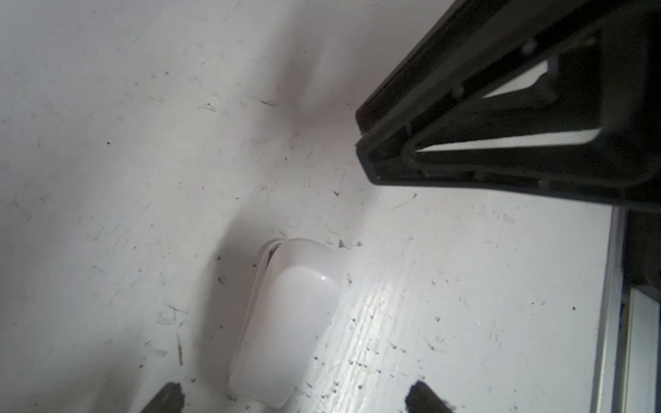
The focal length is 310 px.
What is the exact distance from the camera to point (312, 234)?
0.512 feet

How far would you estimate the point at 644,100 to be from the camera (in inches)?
3.06

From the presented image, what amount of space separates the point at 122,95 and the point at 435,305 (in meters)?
0.185

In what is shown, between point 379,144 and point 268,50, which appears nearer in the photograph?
point 379,144

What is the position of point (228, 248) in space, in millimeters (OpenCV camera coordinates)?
(-48, 18, 140)

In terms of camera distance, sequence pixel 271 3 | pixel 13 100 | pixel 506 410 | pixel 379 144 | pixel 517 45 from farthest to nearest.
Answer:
pixel 271 3
pixel 506 410
pixel 13 100
pixel 379 144
pixel 517 45

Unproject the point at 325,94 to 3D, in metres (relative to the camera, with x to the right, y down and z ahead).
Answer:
(-0.004, -0.059, 0.182)

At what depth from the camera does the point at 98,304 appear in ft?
0.380

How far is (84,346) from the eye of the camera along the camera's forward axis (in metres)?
0.110

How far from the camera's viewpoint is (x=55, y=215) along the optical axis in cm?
11.9

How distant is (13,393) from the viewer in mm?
99

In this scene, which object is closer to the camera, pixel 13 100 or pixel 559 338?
pixel 13 100

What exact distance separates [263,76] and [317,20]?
0.178 feet

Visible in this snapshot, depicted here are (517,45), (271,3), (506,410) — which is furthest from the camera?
(271,3)

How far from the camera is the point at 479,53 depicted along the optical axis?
0.075m

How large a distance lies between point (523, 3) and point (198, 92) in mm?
137

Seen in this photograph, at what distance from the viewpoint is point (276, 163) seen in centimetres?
16.0

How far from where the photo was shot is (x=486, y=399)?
164mm

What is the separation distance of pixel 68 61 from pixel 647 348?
35.4cm

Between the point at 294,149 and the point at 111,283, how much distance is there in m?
0.103

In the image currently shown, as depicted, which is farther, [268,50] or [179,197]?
[268,50]

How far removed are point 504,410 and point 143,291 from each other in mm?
182

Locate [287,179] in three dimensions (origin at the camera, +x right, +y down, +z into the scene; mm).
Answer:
(-23, -13, 160)
